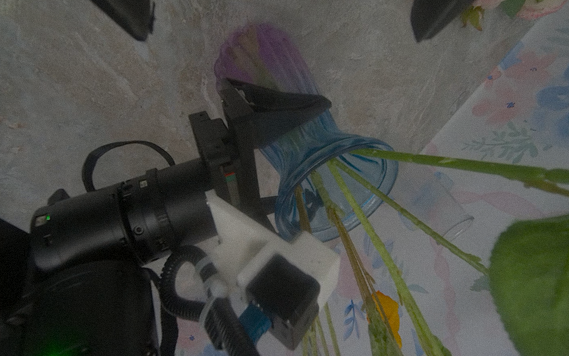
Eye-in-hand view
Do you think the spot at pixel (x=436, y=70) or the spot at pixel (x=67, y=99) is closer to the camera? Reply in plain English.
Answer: Closer: the spot at pixel (x=67, y=99)
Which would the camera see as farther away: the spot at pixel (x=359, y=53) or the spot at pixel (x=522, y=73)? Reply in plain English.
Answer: The spot at pixel (x=522, y=73) is the more distant one.
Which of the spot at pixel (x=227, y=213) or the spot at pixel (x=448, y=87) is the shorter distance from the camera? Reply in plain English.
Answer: the spot at pixel (x=227, y=213)
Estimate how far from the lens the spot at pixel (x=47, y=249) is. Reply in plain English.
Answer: Maybe 0.151 meters.
